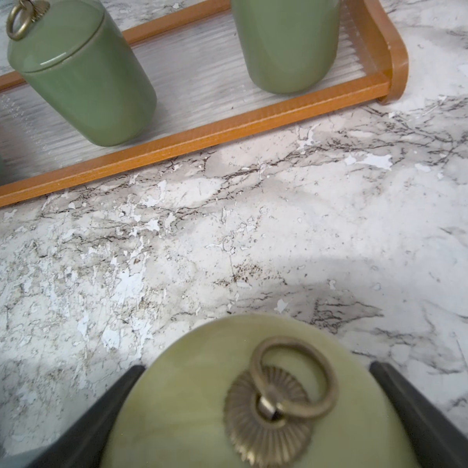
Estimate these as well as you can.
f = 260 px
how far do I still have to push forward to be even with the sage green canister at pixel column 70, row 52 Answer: 13.1 cm
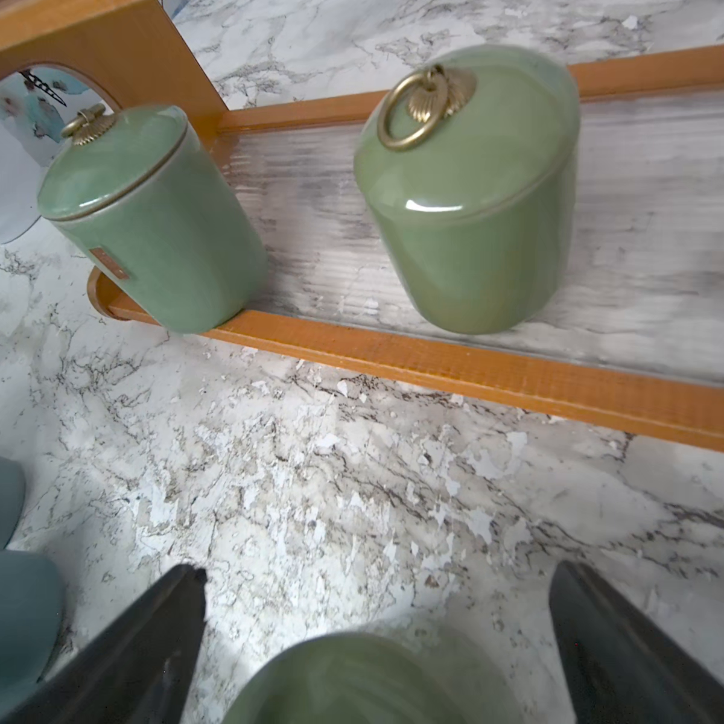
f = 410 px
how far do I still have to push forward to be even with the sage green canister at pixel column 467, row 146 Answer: 6.8 cm
